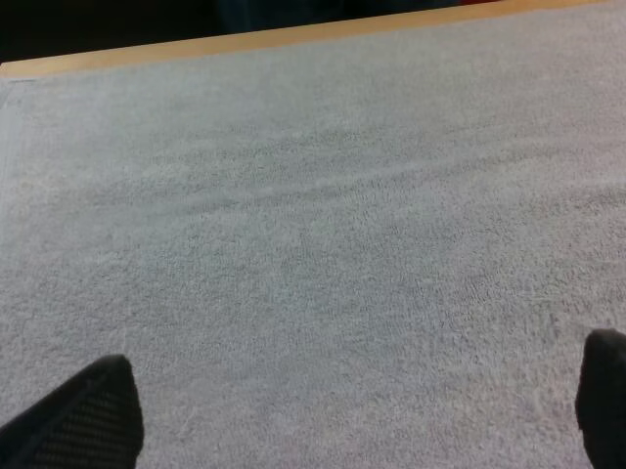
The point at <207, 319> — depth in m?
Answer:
0.331
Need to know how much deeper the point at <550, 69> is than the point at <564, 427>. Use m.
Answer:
0.206
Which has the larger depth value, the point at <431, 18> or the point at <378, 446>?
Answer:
point at <431, 18>
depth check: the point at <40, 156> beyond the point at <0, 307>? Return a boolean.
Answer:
True
